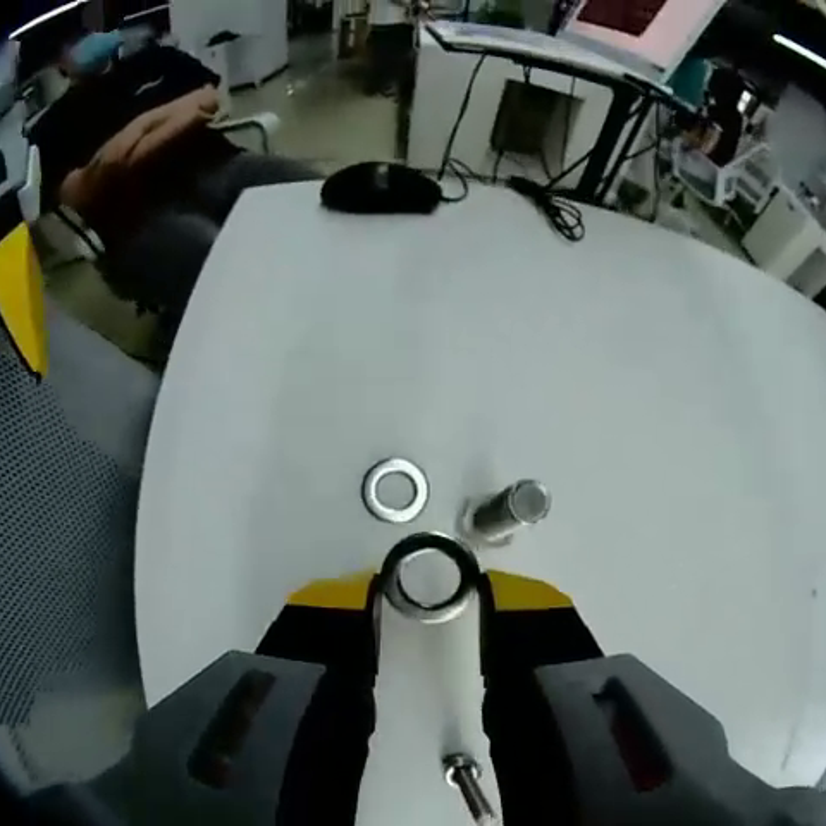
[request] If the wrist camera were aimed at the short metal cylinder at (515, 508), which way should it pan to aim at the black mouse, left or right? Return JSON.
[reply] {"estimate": "left"}
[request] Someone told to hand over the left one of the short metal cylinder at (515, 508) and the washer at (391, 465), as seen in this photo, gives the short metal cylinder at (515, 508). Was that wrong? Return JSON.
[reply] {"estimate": "yes"}
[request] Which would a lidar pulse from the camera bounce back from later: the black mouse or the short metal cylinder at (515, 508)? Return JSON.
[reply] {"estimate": "the black mouse"}
